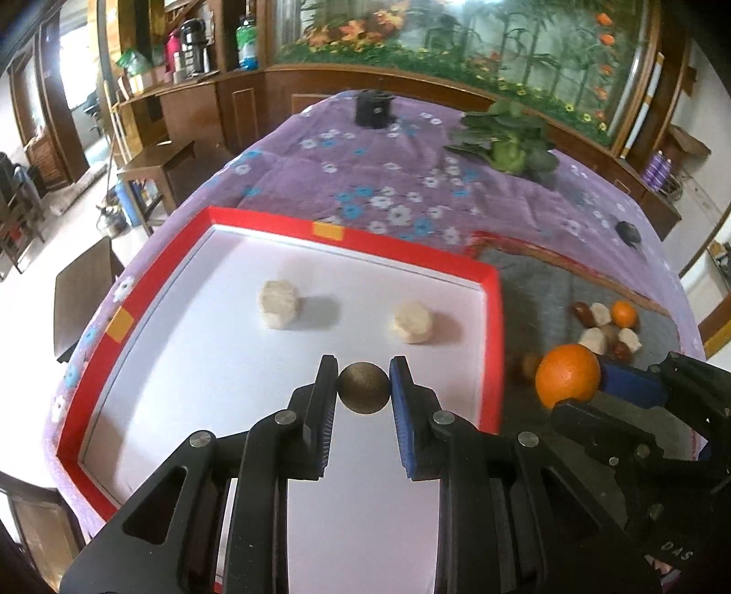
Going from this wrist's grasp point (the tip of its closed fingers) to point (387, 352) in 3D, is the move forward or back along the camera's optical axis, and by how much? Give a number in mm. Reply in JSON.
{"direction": "forward", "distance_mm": 52}

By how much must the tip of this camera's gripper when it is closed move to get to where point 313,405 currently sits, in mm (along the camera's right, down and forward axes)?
(-16, 0, -44)

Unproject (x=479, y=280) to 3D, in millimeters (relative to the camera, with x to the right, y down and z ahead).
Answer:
(93, -14, 212)

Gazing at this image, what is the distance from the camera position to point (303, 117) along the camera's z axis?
0.41 meters

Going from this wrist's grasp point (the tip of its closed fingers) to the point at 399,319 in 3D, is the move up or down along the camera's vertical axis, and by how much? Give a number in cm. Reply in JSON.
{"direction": "up", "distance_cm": 2.1}

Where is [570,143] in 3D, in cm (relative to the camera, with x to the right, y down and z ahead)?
(102.4, -76.1, 93.7)

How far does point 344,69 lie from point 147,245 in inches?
47.33

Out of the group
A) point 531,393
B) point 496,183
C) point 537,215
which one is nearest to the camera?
point 531,393

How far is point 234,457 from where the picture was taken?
0.216 feet

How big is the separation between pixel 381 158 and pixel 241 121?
124.2 centimetres

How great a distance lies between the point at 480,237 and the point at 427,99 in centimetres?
111.5

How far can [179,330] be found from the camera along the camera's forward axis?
0.588 ft

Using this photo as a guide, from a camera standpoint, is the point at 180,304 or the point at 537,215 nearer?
the point at 180,304

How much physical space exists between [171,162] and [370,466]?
1337mm

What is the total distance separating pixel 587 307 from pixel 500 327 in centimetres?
14.1

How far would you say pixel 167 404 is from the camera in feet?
0.48

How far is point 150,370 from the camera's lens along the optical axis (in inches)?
6.20

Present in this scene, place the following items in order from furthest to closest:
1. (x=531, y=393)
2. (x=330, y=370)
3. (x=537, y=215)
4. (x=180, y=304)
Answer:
(x=537, y=215) > (x=180, y=304) > (x=531, y=393) > (x=330, y=370)

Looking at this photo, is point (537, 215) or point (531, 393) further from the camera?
point (537, 215)

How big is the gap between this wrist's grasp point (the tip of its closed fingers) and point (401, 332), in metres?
0.06

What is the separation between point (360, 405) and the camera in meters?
0.11

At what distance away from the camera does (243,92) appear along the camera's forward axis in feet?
3.32

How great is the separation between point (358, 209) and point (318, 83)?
1.18 meters

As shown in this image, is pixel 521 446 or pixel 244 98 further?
pixel 244 98

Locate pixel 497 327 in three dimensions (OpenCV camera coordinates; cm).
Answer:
(8.8, 1.9, 16.8)

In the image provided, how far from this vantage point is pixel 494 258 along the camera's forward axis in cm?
24.6

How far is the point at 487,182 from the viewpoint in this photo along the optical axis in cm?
34.8
